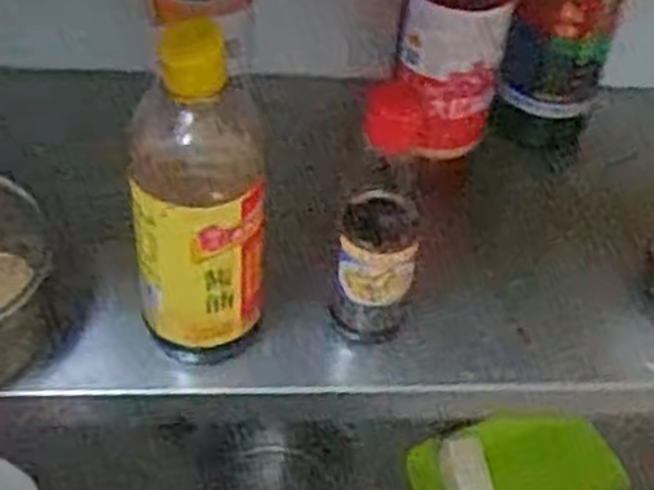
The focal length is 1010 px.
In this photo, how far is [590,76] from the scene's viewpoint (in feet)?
2.325

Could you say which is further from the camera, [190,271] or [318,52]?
[318,52]

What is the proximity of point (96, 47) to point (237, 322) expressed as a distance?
0.888 ft

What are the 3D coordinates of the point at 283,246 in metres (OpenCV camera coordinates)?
(-0.036, 0.001, 0.835)

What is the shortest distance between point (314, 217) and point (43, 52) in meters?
0.242

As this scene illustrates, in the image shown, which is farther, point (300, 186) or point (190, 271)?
point (300, 186)

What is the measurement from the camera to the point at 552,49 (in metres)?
0.684

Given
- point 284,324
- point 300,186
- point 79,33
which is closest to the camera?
point 284,324

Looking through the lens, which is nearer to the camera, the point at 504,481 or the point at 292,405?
the point at 292,405

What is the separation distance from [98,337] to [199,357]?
0.189 ft

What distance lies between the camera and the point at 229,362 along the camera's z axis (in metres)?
0.592

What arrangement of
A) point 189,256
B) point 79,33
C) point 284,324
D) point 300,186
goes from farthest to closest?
1. point 300,186
2. point 79,33
3. point 284,324
4. point 189,256

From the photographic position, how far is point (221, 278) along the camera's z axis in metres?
0.532

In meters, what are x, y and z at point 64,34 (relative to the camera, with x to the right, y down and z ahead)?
(-0.183, -0.147, 0.719)

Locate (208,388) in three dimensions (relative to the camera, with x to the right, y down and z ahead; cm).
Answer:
(-6.8, 8.3, 58.3)

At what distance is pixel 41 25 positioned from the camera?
28.08 inches

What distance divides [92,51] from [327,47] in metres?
0.168

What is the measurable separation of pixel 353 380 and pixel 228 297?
9.3 cm

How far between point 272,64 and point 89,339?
11.05 inches

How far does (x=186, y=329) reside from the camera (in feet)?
1.852

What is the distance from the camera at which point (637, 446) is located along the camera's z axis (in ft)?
3.276

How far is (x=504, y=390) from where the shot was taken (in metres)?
0.600

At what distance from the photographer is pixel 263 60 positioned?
30.04 inches
